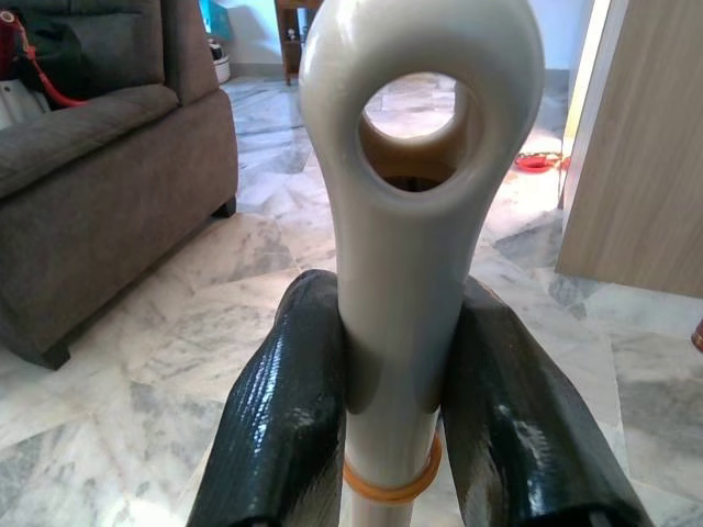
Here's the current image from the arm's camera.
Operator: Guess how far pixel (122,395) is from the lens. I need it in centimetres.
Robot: 105.6
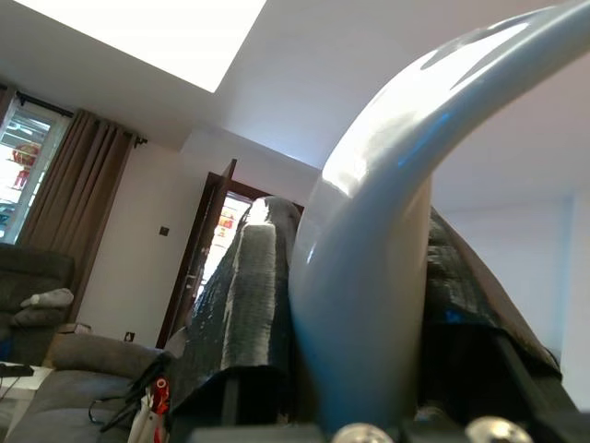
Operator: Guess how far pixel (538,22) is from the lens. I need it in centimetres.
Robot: 6.9
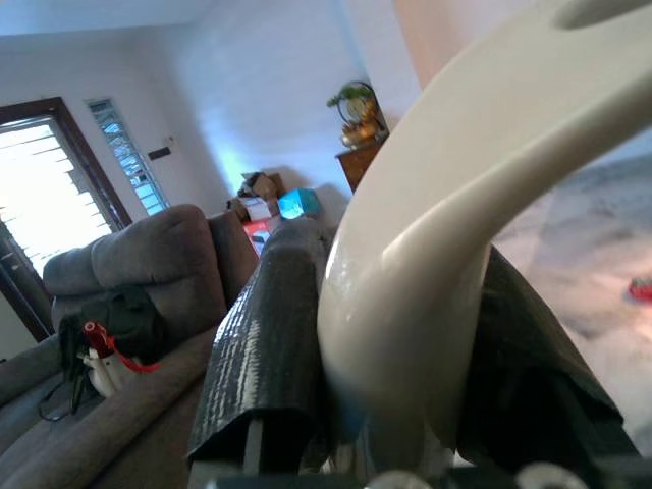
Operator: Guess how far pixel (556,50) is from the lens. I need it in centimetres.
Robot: 6.5
